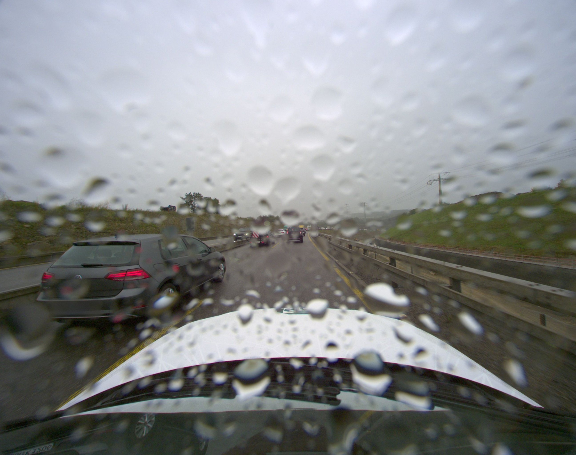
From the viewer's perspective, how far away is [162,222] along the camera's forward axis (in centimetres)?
3682

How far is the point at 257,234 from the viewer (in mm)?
17142

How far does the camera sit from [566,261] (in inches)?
1423

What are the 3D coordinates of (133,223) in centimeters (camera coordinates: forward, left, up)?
(2978, 2188, 43)

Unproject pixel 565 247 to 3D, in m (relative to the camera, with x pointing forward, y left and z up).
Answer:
(37.77, -47.95, -3.64)

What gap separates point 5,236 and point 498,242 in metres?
79.9

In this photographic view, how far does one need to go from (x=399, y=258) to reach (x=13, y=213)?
29.3m

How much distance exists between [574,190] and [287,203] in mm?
79784

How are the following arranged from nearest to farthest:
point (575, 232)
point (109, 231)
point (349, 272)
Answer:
1. point (349, 272)
2. point (109, 231)
3. point (575, 232)

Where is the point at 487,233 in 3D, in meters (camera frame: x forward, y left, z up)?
(59.96, -54.46, -1.92)

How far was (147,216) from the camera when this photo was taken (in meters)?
36.5

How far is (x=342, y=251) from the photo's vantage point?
8907mm

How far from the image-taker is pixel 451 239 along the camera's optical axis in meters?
72.4

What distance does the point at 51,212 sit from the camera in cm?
2072

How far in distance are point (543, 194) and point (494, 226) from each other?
17.6 meters

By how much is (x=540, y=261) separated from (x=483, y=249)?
57.7 feet

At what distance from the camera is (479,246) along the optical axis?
2225 inches

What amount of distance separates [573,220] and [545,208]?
35.6 feet

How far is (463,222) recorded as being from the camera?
78379mm

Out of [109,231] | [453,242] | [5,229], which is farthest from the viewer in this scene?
[453,242]

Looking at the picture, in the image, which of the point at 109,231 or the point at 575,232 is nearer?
the point at 109,231

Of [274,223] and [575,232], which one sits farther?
[575,232]
